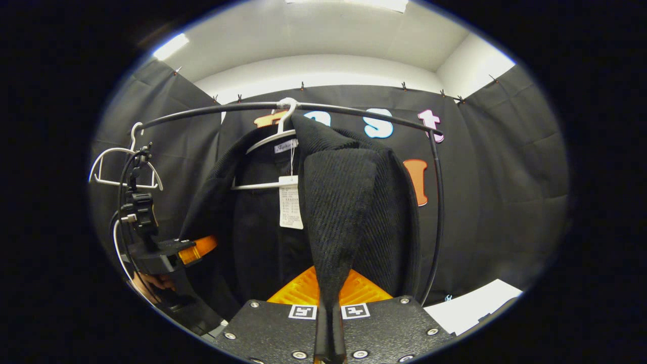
Of the two, the spot at column 293, row 92 and the curved black rail @ column 353, row 110, the farther is the spot at column 293, row 92.
In this photo, of the spot at column 273, row 134 and the spot at column 385, row 262, the one closer to the camera is the spot at column 385, row 262.
Along the camera's viewing axis, the spot at column 380, row 252 is 5.2 inches out.
The range from the camera to the spot at column 412, row 192 is 6.1 inches.
In this image, the depth of the spot at column 438, row 137 is roughly 33.0 inches.
